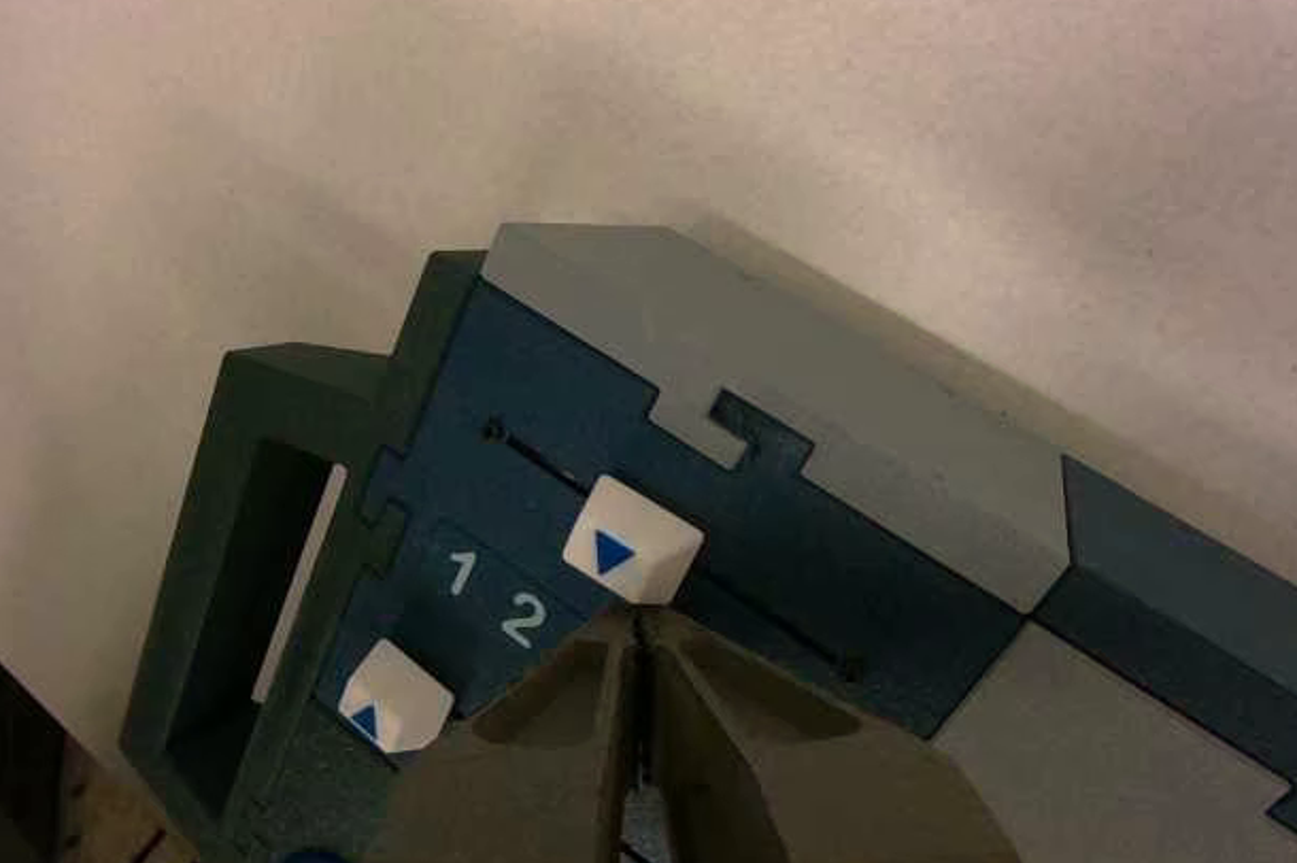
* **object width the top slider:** 2.0 cm
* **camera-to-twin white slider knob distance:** 17.3 cm
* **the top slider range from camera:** 14.1 cm
